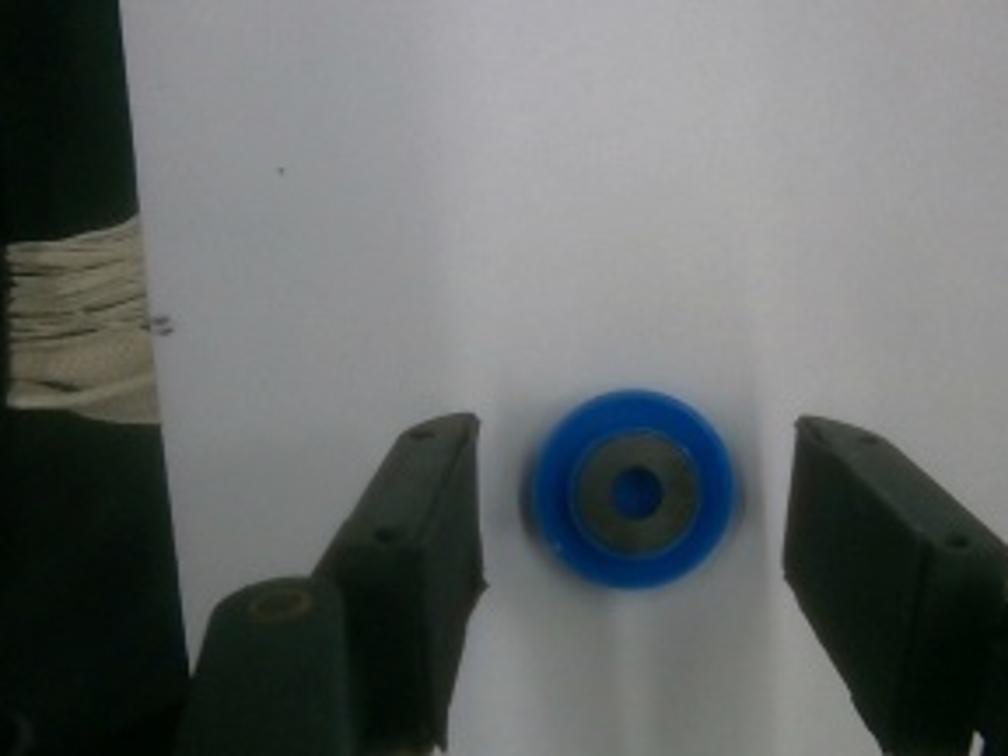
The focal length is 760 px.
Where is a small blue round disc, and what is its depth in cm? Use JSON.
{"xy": [631, 481], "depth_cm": 11.6}
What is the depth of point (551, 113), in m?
0.112
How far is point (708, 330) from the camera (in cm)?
11.6
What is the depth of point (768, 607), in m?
0.120
